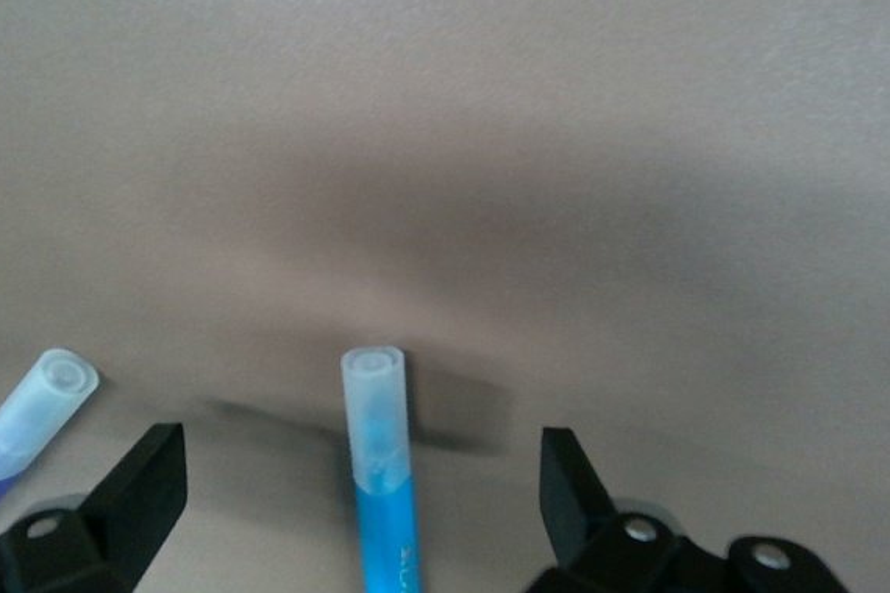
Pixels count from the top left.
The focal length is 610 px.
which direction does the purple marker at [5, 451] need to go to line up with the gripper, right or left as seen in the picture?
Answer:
right
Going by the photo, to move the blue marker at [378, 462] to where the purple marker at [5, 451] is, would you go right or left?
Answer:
left
